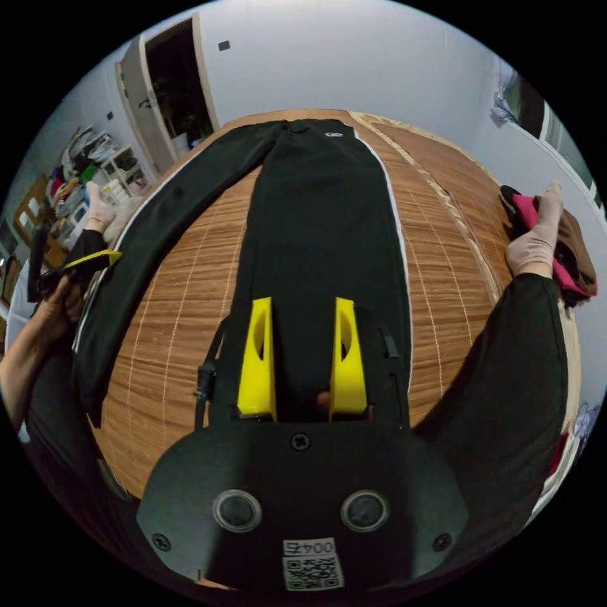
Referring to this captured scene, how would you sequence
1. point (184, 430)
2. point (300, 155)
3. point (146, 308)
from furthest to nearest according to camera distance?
point (300, 155)
point (146, 308)
point (184, 430)

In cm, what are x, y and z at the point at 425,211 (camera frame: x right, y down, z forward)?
(23.4, -18.9, 26.7)

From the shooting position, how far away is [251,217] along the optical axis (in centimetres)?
25.3

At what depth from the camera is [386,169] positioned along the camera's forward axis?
337 mm

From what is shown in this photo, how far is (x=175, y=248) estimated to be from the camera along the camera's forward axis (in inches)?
9.77

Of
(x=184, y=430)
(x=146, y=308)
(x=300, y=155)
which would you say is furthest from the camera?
(x=300, y=155)

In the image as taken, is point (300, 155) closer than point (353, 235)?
No

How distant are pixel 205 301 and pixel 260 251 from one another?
9.8cm

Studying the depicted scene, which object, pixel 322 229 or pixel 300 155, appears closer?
pixel 322 229

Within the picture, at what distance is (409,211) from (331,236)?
179mm

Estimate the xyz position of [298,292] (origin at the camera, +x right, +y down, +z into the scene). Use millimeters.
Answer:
(-8, -19, 202)

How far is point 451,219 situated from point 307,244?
1.033 ft

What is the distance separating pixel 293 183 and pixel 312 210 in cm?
9.3

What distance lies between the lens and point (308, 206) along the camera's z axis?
25.6cm

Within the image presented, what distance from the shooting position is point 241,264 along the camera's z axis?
8.65 inches

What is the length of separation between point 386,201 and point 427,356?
261 mm

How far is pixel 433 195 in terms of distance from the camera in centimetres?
29.6

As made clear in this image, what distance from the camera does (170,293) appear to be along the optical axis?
21.4cm

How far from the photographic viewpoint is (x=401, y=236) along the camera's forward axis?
232mm

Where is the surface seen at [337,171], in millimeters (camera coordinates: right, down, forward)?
(65, -280, 297)

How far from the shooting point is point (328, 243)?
22.6cm

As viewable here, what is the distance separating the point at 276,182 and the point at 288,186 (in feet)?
0.100

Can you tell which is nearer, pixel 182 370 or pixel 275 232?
pixel 182 370
